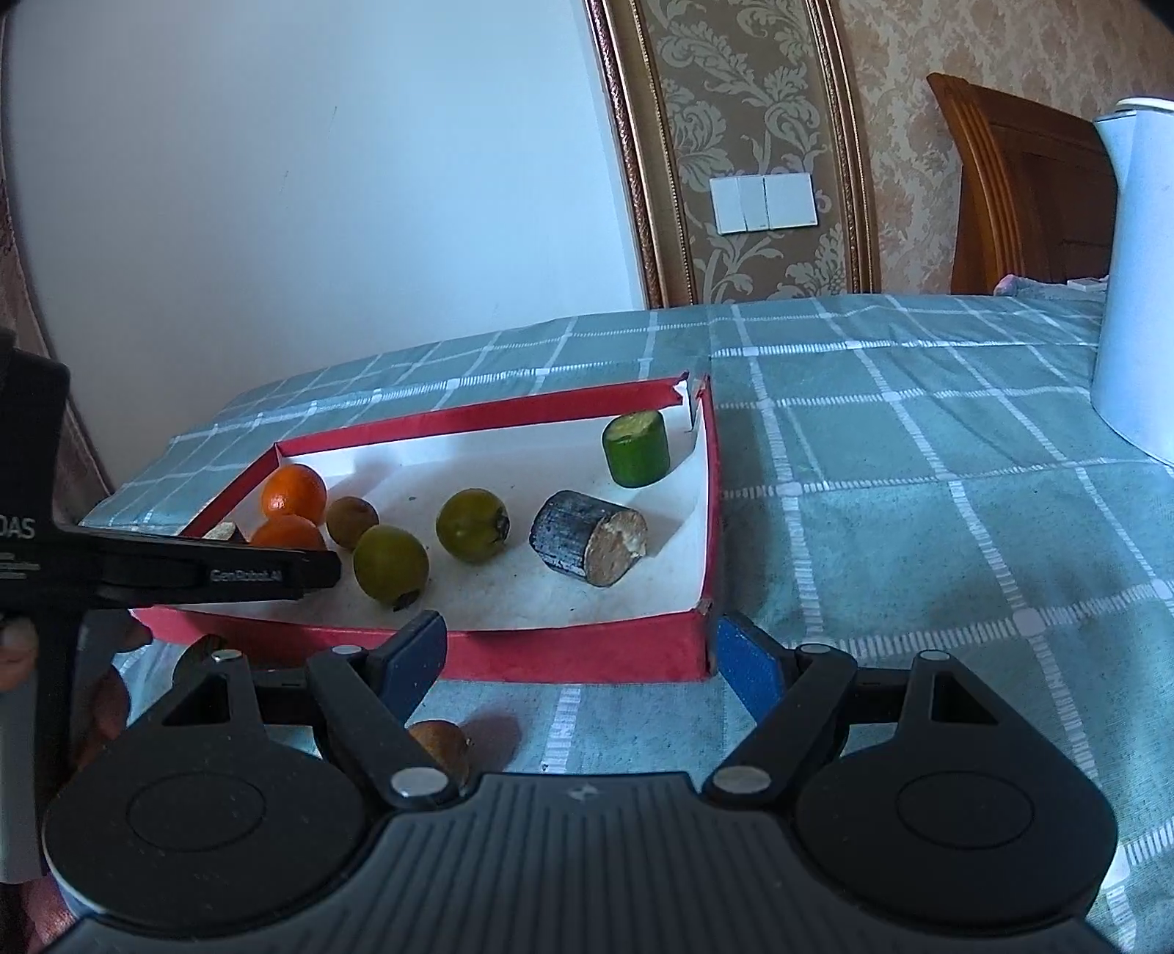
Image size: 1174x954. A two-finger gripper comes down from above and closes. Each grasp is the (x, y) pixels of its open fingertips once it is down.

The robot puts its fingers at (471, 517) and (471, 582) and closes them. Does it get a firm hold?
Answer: Yes

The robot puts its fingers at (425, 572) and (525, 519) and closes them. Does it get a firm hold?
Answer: No

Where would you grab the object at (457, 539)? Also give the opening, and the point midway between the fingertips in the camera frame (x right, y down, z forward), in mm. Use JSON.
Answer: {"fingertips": [[423, 542], [533, 558]], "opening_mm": 65, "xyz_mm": [-51, 29, 258]}

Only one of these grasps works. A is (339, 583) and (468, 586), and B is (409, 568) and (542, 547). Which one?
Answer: A

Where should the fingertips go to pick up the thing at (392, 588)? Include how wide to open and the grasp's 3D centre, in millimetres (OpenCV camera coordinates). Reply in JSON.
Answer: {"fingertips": [[355, 593], [446, 574]], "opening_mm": 48, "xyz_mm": [-85, 44, 245]}

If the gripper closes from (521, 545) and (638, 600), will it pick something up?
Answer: Yes

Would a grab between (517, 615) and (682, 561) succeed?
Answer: No

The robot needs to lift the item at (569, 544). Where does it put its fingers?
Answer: [[515, 576], [674, 539]]

